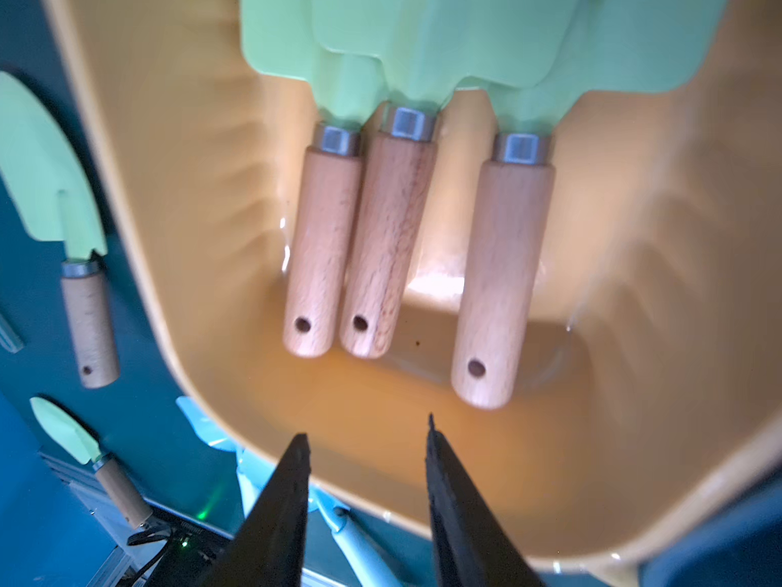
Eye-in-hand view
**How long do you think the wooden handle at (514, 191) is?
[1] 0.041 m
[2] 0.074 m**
[2]

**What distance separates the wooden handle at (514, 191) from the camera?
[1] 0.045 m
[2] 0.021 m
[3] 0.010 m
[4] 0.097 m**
[4]

